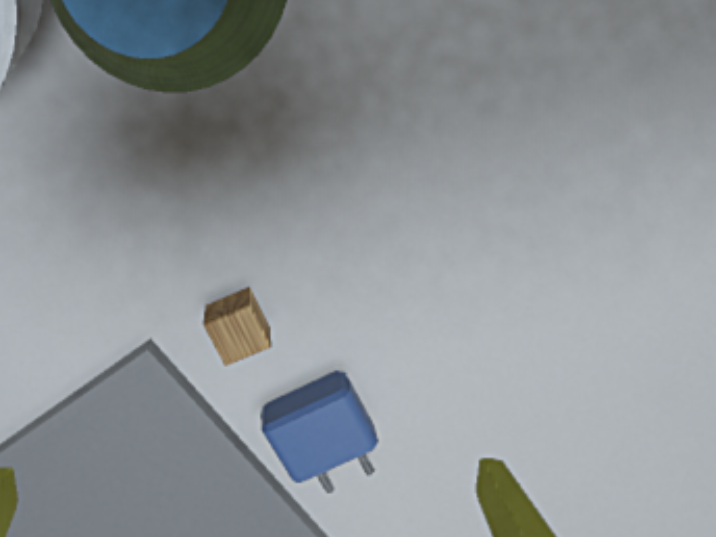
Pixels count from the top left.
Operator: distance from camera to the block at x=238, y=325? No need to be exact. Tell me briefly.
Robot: Around 293mm.
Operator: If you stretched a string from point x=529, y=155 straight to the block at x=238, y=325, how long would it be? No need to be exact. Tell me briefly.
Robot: Roughly 127mm.
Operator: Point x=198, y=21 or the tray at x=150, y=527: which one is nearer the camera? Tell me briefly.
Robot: Closer: point x=198, y=21
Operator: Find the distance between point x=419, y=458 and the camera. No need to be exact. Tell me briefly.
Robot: About 347mm.
